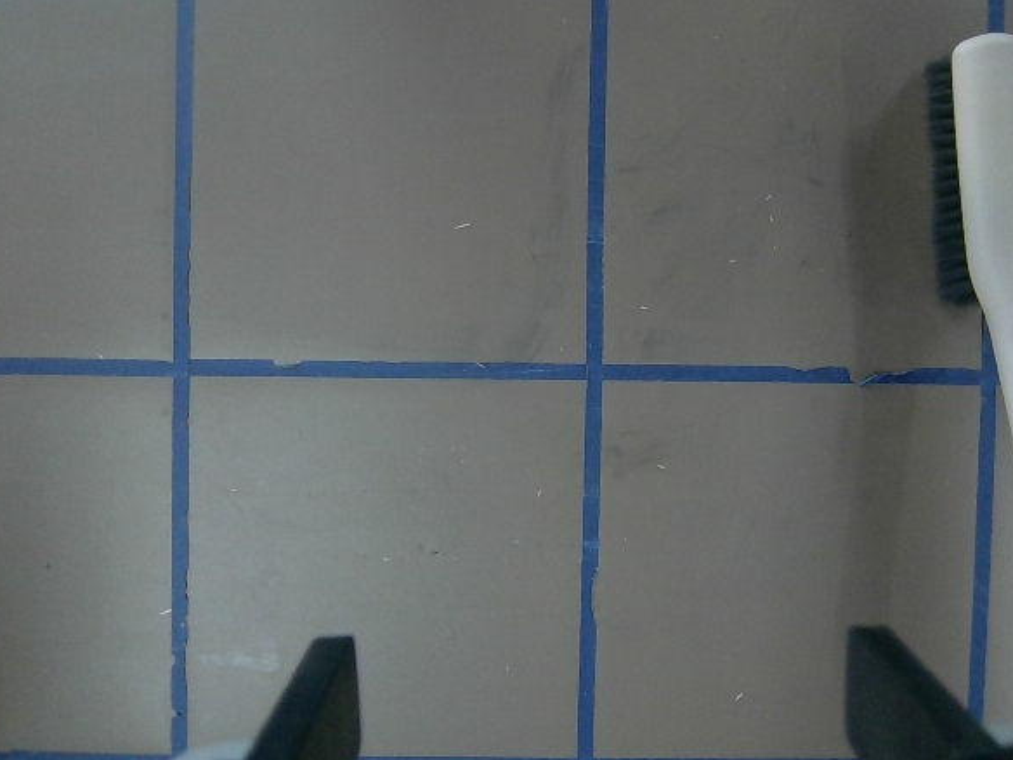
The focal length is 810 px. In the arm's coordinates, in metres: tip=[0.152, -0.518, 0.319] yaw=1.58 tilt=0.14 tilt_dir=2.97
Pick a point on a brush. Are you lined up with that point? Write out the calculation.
Brush: at (980, 131)
Going straight down, the gripper lands at: (549, 475)
Offset right in the image ≈ 0.230 m
Offset up in the image ≈ 0.181 m
Image right, in the arm's axes = (cos(yaw), sin(yaw)) = (cos(1.58), sin(1.58)) = (-0.009, 1.000)
Image up, in the arm's axes = (-sin(yaw), cos(yaw)) = (-1.000, -0.009)
Move = offset right * image right + offset up * image up = 0.230 * (-0.009, 1.000) + 0.181 * (-1.000, -0.009) = (-0.183, 0.228) m
Goal = tip + move = (0.152, -0.518) + (-0.183, 0.228) = (-0.031, -0.290) m
Length of the move = sqrt((-0.183)^2 + 0.228^2) = 0.292 m
Lined up (within 0.02 m)? 0.292 >= 0.02, so no
